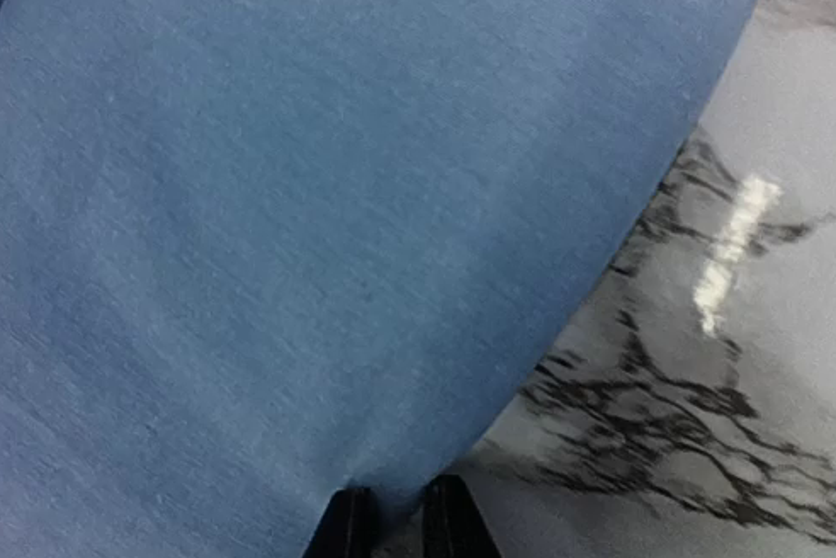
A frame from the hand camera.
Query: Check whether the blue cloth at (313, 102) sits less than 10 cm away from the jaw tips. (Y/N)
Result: Y
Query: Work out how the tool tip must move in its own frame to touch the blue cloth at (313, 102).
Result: left 1.4 cm / up 6.0 cm / forward 4.4 cm
